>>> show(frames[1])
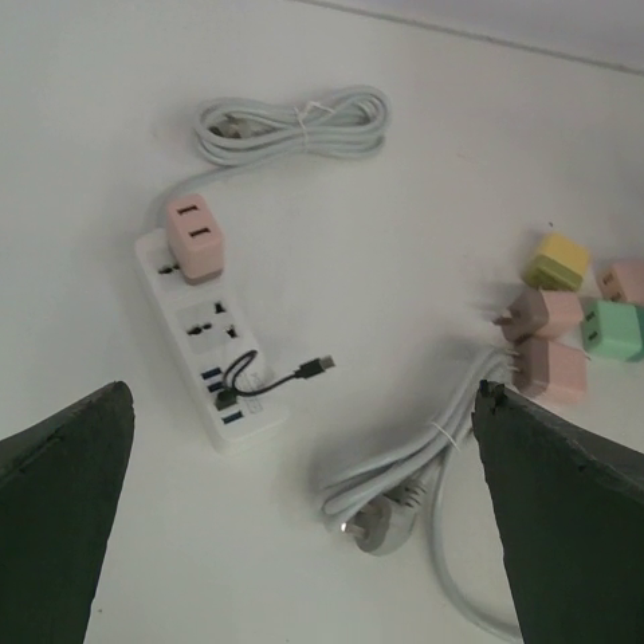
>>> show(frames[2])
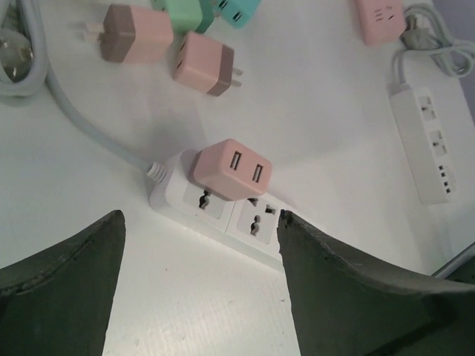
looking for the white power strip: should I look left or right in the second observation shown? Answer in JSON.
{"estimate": "right"}
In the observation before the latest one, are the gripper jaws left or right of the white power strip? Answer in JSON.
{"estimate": "right"}
